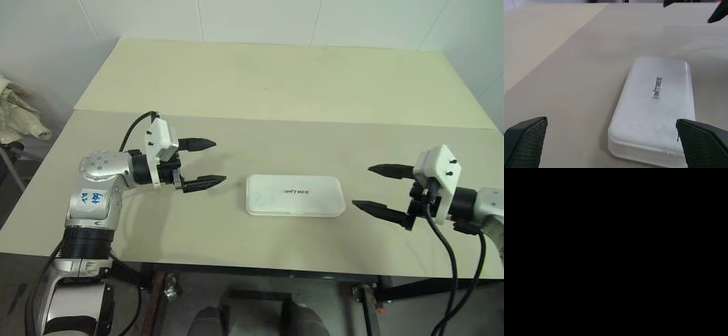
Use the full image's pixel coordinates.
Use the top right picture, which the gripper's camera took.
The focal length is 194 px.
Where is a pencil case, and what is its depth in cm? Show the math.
Pixel: (653, 112)
Opposite edges: (617, 103), (694, 117)
Apparent size = √((694 − 617)² + (117 − 103)²) = 78 px
Physical size ≈ 8.4 cm
Distance = focal length × physical size / apparent size = 194 × 8.4 / 78 = 20.9 cm
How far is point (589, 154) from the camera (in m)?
0.214
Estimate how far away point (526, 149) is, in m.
0.074
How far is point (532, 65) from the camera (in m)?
0.404
